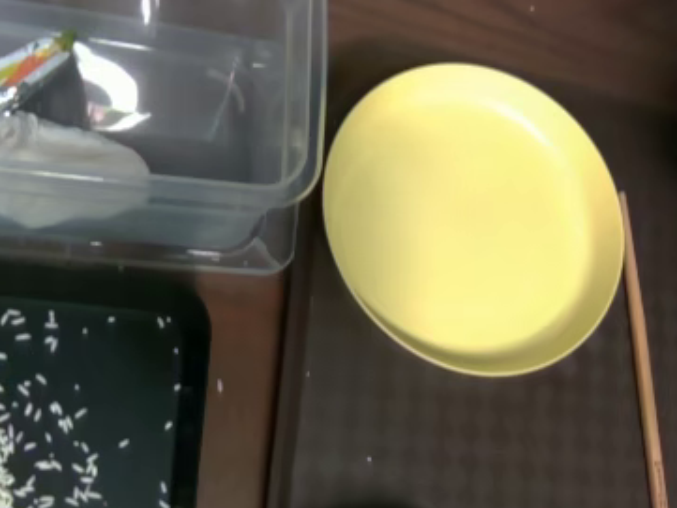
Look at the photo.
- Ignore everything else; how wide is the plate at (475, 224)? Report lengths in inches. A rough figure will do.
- Roughly 7 inches
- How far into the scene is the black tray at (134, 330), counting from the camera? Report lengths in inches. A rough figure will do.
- Roughly 13 inches
